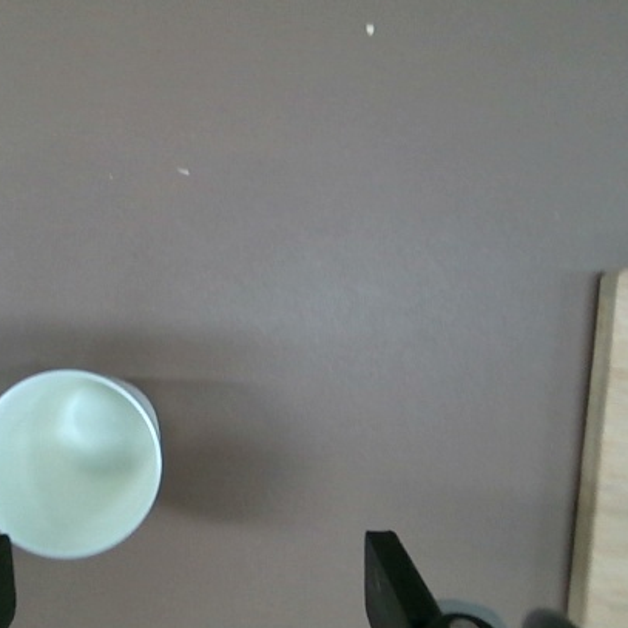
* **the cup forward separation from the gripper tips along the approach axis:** 16 cm
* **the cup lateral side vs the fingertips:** Left
